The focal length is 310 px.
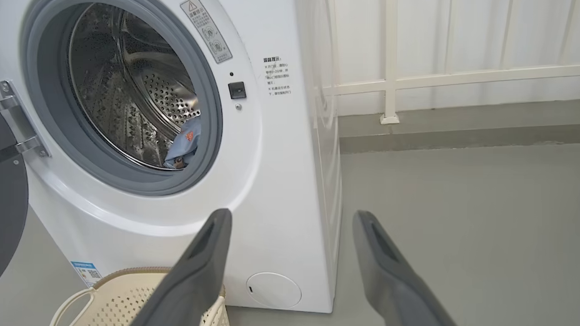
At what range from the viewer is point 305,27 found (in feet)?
1.18

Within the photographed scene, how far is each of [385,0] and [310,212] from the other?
29.55 inches

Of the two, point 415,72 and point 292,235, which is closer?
point 292,235

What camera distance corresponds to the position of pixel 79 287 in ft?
2.36

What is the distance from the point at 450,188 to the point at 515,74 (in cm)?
44.2

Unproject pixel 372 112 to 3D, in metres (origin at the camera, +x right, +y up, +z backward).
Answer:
(0.289, 0.178, -1.100)

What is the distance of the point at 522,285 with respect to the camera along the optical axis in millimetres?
565

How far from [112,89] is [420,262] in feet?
2.52

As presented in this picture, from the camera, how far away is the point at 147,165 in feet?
1.85

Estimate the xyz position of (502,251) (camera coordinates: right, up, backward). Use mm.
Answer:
(444, -185, -644)

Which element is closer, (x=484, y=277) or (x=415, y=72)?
(x=484, y=277)

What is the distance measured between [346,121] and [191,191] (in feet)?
2.44

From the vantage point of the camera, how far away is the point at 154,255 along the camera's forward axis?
1.836 feet

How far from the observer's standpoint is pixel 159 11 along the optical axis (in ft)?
1.17

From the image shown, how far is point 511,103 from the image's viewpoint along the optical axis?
1076 millimetres

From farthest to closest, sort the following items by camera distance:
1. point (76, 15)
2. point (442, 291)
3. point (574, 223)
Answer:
point (574, 223) > point (442, 291) > point (76, 15)

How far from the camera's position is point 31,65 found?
0.42m

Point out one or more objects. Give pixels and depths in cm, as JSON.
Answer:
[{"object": "large round glossy black door", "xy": [2, 212], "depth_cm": 44.2}, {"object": "white railing", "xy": [477, 75], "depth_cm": 98.1}]
